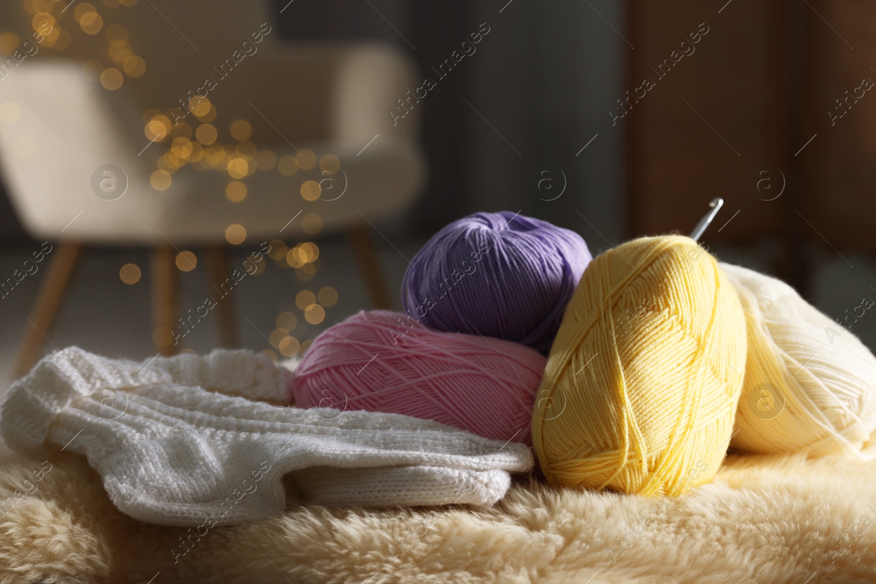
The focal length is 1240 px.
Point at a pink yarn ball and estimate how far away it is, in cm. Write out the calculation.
Pixel: (421, 376)
Endpoints: (304, 358), (535, 391)
Apparent span = √((535 - 304)² + (391 - 358)²) = 233 px
Physical span ≈ 11.7 cm
Depth = focal length × physical span / apparent span = 1240 × 11.7 / 233 = 62.3 cm
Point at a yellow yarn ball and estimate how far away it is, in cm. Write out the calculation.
Pixel: (643, 372)
Endpoints: (604, 487), (687, 237)
Apparent span = √((687 - 604)² + (487 - 237)²) = 263 px
Physical span ≈ 12.3 cm
Depth = focal length × physical span / apparent span = 1240 × 12.3 / 263 = 58.0 cm
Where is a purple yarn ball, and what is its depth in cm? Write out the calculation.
Pixel: (496, 277)
Endpoints: (401, 288), (585, 267)
Apparent span = √((585 - 401)² + (288 - 267)²) = 185 px
Physical span ≈ 9.5 cm
Depth = focal length × physical span / apparent span = 1240 × 9.5 / 185 = 63.7 cm
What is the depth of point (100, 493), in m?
0.579
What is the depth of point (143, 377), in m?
0.650
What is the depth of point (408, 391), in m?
0.619
